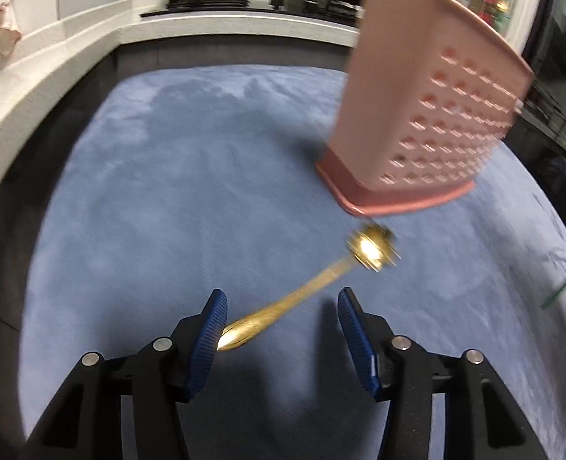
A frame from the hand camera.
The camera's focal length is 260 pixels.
Q1. Which is nearer in depth, the point at (225, 19) or the mat near (175, 204)? Return JSON.
A1. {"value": "mat near (175, 204)"}

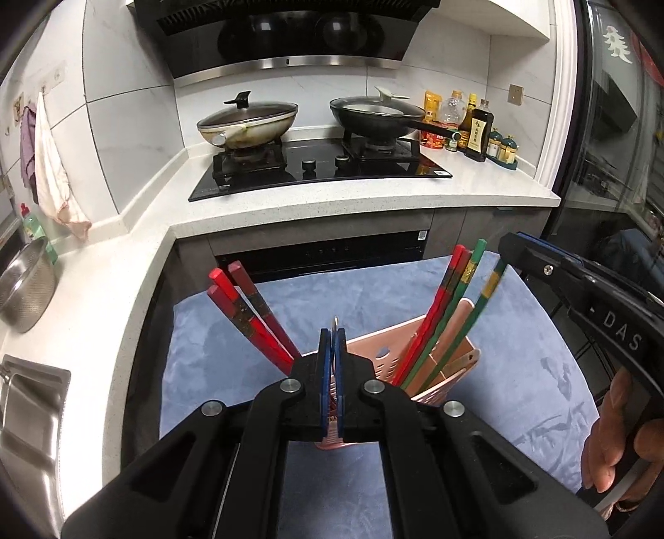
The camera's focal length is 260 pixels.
Q2. Which is nearer in depth, the point at (323, 473) or the blue padded stool near (519, 373)? Return JSON.
A2. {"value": "point at (323, 473)"}

